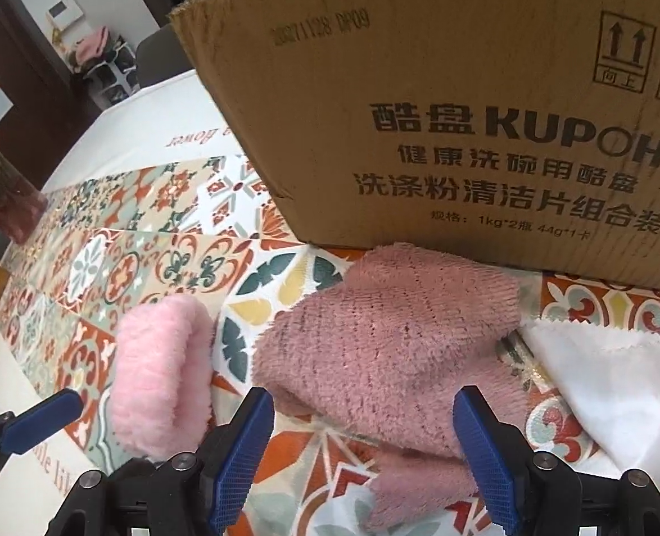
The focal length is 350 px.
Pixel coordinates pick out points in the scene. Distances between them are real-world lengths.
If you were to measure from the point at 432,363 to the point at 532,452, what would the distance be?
5.4 centimetres

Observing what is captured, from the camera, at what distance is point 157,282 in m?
0.250

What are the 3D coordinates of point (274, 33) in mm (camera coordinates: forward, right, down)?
(91, -19, -75)

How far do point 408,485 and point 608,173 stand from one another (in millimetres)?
140

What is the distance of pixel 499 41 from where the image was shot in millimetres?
70

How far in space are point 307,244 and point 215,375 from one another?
9.7 cm

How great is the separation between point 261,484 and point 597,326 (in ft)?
0.605

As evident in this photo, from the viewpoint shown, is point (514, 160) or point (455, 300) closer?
point (514, 160)

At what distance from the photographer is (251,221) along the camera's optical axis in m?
0.245

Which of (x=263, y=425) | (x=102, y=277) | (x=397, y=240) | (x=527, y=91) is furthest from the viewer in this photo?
(x=102, y=277)

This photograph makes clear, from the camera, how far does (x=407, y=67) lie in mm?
90

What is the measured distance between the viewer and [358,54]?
0.091 metres

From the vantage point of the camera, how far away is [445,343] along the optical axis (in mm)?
119

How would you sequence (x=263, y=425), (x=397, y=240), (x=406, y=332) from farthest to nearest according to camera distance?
(x=397, y=240)
(x=406, y=332)
(x=263, y=425)

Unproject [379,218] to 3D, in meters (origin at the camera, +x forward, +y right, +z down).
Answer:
(0.162, 0.023, -0.023)

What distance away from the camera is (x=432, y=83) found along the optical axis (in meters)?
0.092

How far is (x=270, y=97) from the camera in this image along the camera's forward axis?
0.116 m

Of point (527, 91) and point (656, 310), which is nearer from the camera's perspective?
point (527, 91)

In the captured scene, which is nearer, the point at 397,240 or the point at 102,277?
the point at 397,240

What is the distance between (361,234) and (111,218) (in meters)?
0.316

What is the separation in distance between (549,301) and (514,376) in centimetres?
4.3

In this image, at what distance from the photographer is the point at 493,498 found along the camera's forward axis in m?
0.064

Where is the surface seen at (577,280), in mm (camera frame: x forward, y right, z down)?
(146, 127, 3)
